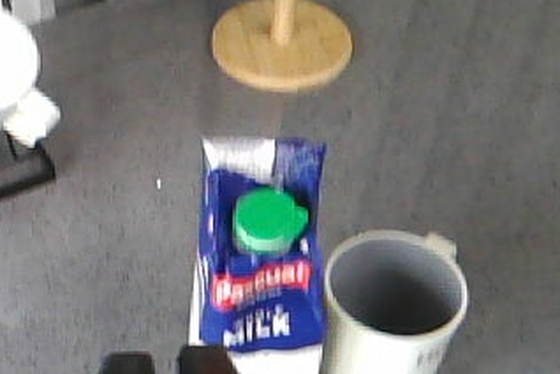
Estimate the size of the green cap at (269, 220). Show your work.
Actual size ~ 3.6 cm
Endpoints: (233, 220), (307, 220)
Apparent size = 307 - 233 = 74 px
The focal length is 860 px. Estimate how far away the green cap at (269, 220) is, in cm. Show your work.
Distance = focal length * actual size / apparent size = 860 * 3.6 / 74 = 41.8 cm
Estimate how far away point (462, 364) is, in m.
0.578
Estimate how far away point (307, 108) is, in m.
0.756
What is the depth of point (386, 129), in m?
0.733
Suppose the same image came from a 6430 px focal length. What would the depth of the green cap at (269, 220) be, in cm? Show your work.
Distance = focal length * actual size / apparent size = 6430 * 3.6 / 74 = 312.8 cm
